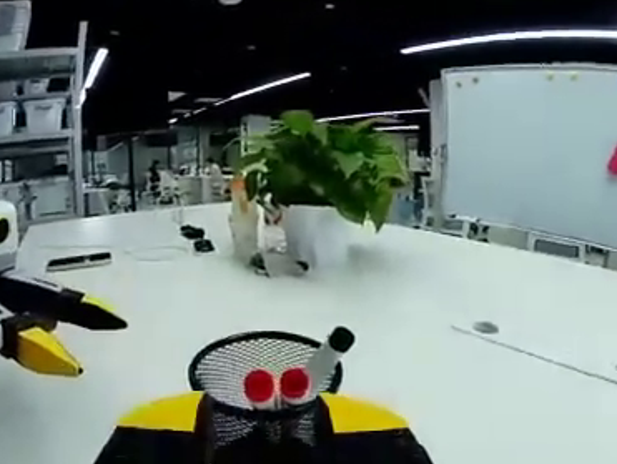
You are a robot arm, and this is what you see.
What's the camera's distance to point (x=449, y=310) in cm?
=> about 52.8 centimeters
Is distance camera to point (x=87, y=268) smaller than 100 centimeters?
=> yes
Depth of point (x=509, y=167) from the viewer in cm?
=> about 114.9 centimeters
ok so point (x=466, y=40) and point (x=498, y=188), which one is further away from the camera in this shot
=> point (x=466, y=40)
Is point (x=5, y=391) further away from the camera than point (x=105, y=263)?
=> no
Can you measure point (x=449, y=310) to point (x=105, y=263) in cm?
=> about 74.3 centimeters
